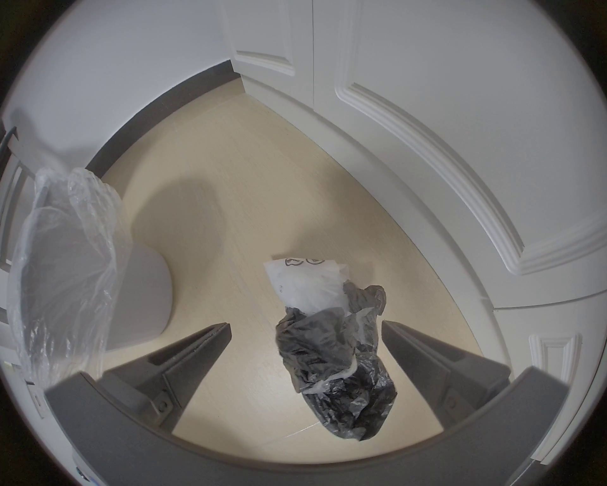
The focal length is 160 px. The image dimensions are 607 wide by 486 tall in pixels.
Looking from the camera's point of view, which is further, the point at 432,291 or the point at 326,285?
the point at 432,291

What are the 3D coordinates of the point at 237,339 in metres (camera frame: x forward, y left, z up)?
(0.214, 0.098, -0.143)

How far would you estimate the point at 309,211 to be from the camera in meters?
0.272

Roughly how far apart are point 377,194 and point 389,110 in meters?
0.143

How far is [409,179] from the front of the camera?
0.168 m

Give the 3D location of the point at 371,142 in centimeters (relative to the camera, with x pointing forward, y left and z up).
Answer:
(18.0, -8.8, 13.0)

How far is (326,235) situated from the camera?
0.847 feet

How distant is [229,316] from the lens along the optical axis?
8.85 inches

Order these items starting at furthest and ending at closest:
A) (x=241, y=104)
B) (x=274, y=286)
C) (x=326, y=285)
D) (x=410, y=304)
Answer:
(x=241, y=104), (x=410, y=304), (x=274, y=286), (x=326, y=285)

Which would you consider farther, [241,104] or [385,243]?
[241,104]

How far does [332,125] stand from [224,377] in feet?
1.430

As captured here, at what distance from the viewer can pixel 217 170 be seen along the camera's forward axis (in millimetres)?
311

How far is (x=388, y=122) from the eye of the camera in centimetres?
14.2

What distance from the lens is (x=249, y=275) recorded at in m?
0.243

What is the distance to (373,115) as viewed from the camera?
0.150m

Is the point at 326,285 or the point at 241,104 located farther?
the point at 241,104

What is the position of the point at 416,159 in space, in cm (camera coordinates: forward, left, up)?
(14.1, -12.0, 8.9)

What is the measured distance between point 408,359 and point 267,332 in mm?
200

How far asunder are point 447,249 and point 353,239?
0.140 metres

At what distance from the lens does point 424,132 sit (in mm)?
118

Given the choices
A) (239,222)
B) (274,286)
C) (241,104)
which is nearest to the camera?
(274,286)

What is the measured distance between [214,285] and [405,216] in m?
0.319

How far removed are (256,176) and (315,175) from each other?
114 millimetres
